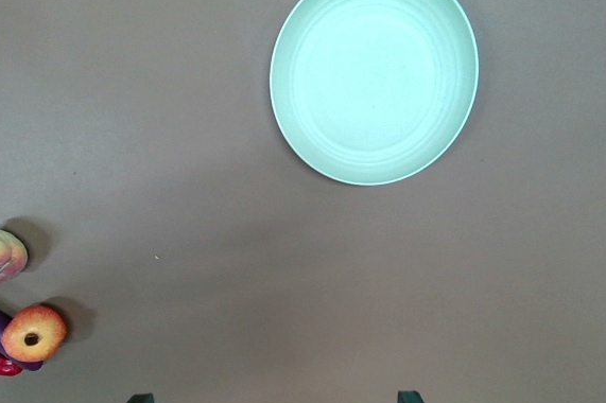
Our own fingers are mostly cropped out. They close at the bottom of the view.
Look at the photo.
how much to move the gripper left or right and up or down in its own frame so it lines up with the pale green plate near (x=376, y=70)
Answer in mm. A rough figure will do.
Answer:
right by 95, then up by 225
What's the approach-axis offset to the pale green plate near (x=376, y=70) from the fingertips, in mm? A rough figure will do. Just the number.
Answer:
321
